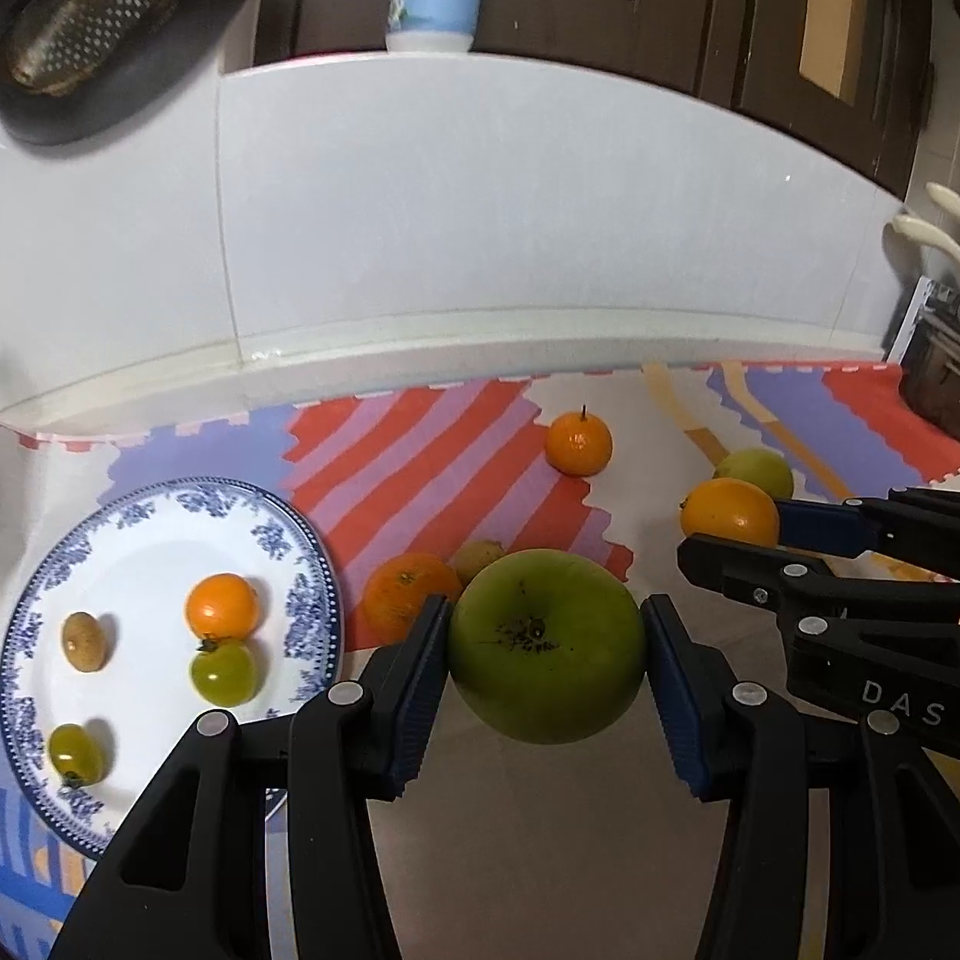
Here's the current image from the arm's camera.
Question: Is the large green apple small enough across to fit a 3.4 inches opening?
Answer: Yes.

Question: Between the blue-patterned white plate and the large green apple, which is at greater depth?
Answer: The more distant is the blue-patterned white plate.

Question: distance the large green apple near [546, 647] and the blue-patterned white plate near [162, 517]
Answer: They're about 9.8 inches apart.

